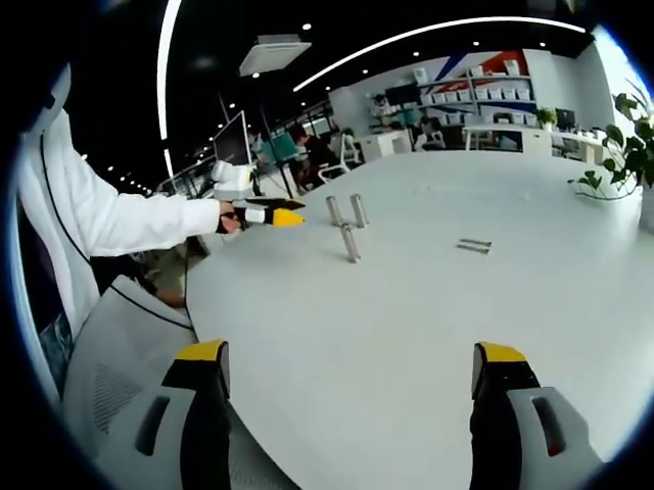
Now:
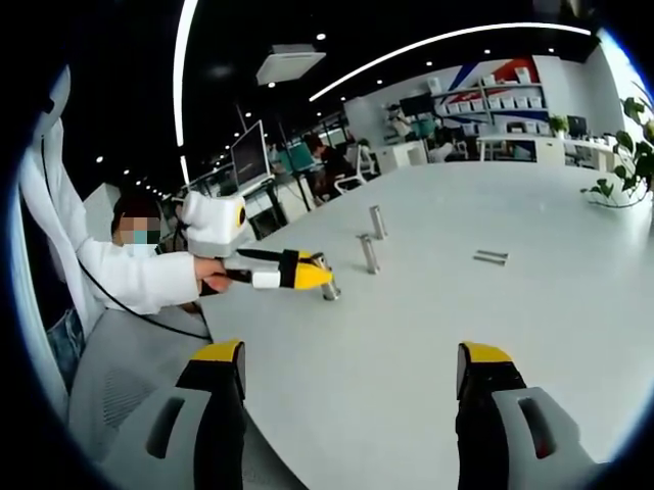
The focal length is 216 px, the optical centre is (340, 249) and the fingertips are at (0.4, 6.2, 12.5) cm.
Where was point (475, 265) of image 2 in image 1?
[459, 254]
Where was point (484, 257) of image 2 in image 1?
[468, 246]
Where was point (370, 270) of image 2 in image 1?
[351, 258]
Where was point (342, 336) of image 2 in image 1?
[324, 326]
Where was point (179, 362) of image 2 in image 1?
[164, 358]
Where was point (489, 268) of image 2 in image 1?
[473, 257]
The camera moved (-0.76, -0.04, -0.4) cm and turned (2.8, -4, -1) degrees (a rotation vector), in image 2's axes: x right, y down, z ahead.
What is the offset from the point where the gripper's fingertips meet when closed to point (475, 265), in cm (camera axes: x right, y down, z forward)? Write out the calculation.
Match in image 1: (459, 254)
Lens distortion: too large to triangulate
Depth by eye ≈ 26.5 cm
Right of the camera ≈ 19.3 cm
Down from the camera ≈ 2.3 cm
From the fingertips = (right, down, depth) − fingertips = (19.3, 2.3, 26.5) − (0.4, 6.2, 12.5) = (18.9, -3.9, 14.0) cm
Would closing now pinch that exact spot? no
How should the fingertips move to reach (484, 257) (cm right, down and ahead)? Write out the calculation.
Match in image 1: (468, 246)
Lens distortion: too large to triangulate
Depth by eye ≈ 27.0 cm
Right of the camera ≈ 21.5 cm
Down from the camera ≈ 1.3 cm
From the fingertips = (right, down, depth) − fingertips = (21.5, 1.3, 27.0) − (0.4, 6.2, 12.5) = (21.1, -4.9, 14.5) cm
Would closing now pinch that exact spot? no
